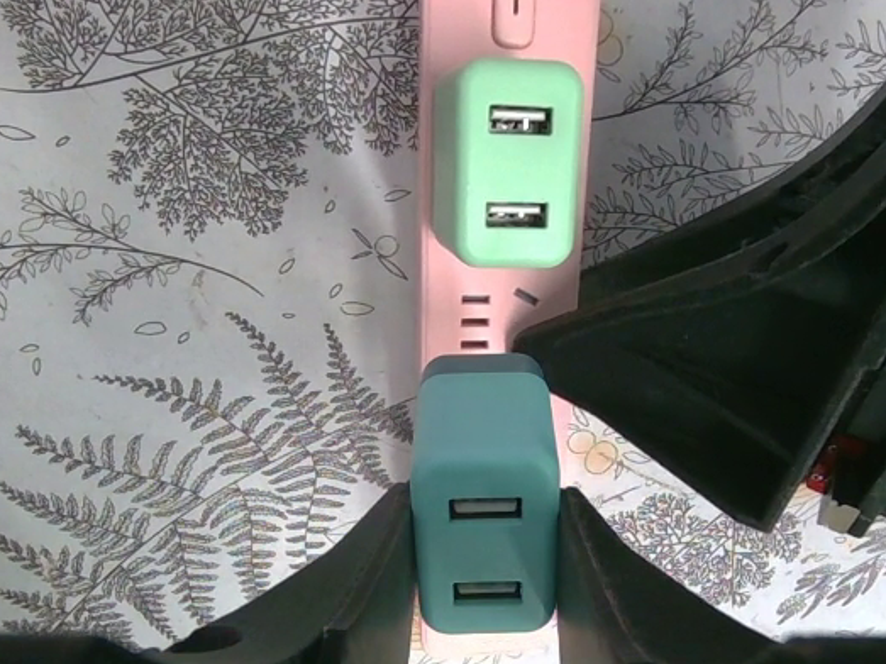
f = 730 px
(1) Plotting raw top-origin pixel (x, y) centers on a standard y-up chart, which point sits nearer the chart's top, the pink power strip @ (483, 302) or the teal USB plug @ (483, 451)?
1: the teal USB plug
2: the pink power strip
Solution: 1
(2) Suppose a depth sensor's output is colored so far things are bright and near things are dark. Which of the pink power strip @ (483, 302) or the teal USB plug @ (483, 451) shows up brighter?
1: the pink power strip
2: the teal USB plug
Solution: 1
(3) Which direction should the pink power strip @ (483, 302) be pushed, toward the camera or away from the camera, so it ends up the same distance from the lens as the teal USB plug @ (483, 451)?
1: away from the camera
2: toward the camera
Solution: 2
